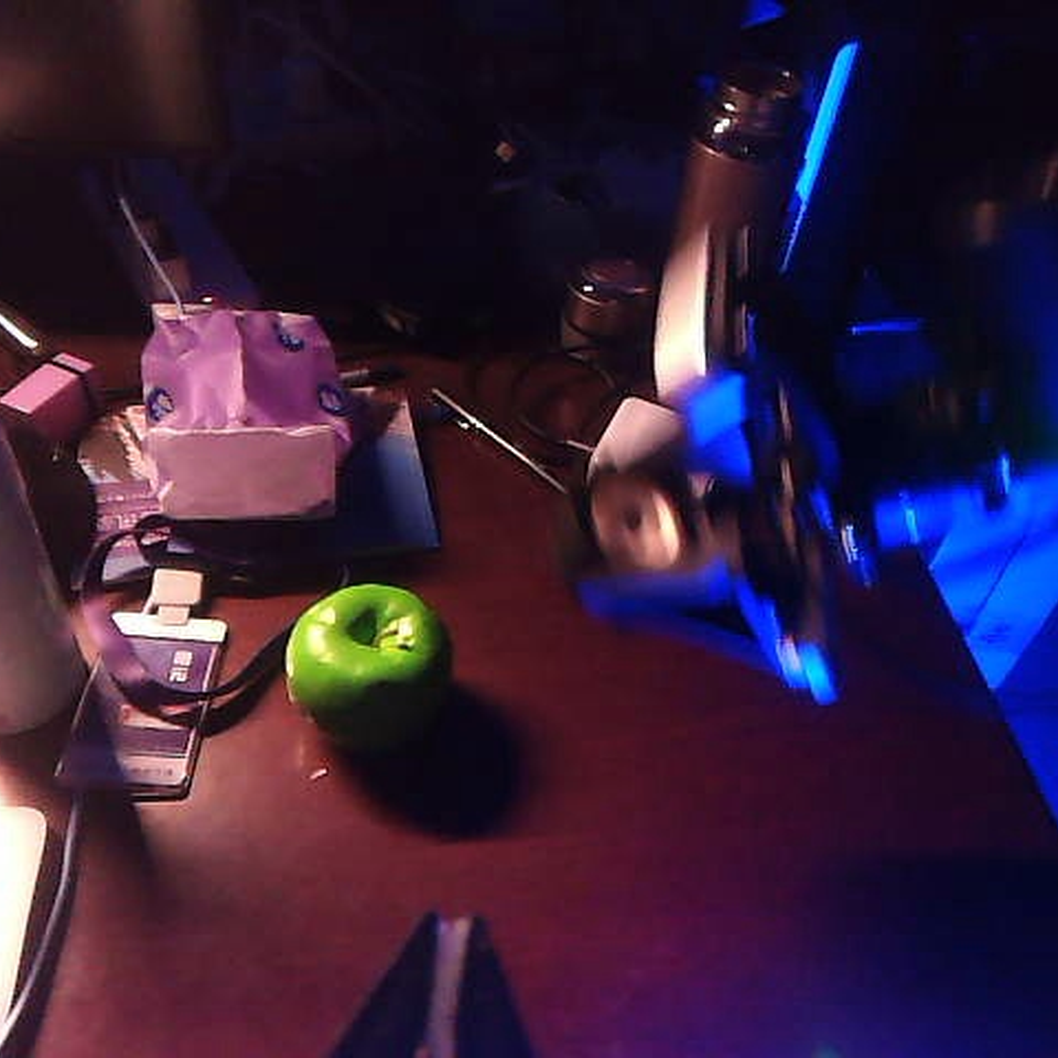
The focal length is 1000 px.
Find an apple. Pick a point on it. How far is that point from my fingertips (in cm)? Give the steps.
Where the fingertips would meet: at (449, 932), depth ≈ 9.5 cm
Apple: at (366, 657), depth ≈ 47.0 cm
Ahead = object depth - fingertip depth = 47.0 - 9.5 = 37.5 cm
Right of the fingertips ≈ -7.6 cm
Down from the fingertips ≈ 2.1 cm
Total distance = √(ahead² + right² + down²) = √(37.5² + (-7.6)² + 2.1²) = 38.3 cm
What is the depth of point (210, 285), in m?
0.739
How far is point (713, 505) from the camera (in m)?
0.352
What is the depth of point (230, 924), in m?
0.447
